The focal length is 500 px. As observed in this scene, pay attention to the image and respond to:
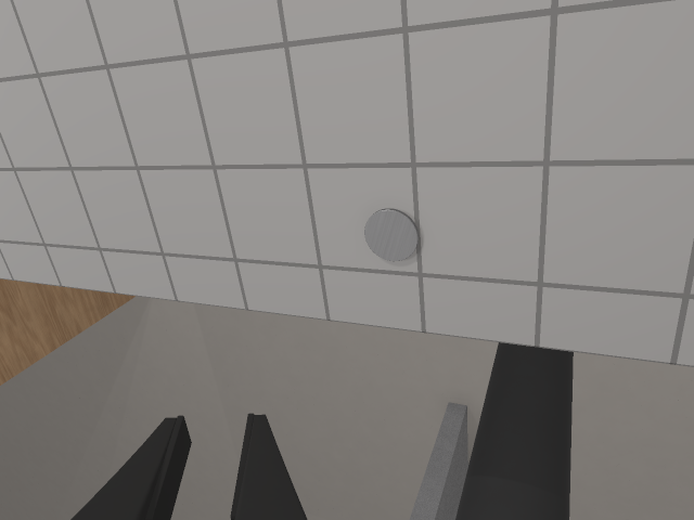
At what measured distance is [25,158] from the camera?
265 mm

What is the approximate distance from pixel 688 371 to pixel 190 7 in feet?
4.085

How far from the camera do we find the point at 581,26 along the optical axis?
0.144 meters

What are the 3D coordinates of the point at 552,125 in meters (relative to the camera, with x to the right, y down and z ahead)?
(0.066, -0.043, 0.158)

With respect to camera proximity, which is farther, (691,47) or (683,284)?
(683,284)

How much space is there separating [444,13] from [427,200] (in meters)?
0.063

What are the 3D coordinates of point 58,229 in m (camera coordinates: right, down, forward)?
(-0.164, -0.017, 0.280)

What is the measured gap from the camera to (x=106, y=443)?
7.415ft

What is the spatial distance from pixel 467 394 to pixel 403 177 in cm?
125.8

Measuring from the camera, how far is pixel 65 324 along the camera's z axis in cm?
135.0

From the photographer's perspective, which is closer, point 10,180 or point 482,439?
point 10,180

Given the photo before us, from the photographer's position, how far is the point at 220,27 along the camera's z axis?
0.619 ft

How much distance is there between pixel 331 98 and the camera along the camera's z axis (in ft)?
0.602

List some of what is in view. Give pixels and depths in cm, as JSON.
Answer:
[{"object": "coin", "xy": [392, 234], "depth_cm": 19.6}]

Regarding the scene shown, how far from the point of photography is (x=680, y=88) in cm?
14.1

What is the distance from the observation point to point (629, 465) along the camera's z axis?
48.73 inches

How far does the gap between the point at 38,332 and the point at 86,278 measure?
119.5 cm

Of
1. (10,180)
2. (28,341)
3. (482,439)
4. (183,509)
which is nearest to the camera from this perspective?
(10,180)
